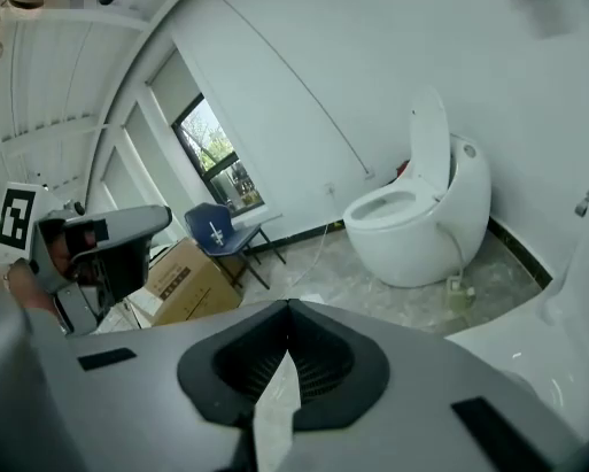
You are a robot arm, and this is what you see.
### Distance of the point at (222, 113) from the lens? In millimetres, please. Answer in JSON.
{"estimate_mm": 1206}

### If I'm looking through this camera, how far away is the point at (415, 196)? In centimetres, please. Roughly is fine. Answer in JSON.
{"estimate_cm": 66}

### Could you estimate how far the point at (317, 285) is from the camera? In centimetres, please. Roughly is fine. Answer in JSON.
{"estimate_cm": 113}

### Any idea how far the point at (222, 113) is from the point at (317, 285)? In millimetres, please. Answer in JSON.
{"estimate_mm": 1587}

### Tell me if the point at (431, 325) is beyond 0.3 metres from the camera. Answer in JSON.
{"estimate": true}

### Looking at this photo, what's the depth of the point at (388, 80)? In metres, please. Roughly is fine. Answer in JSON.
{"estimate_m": 0.82}

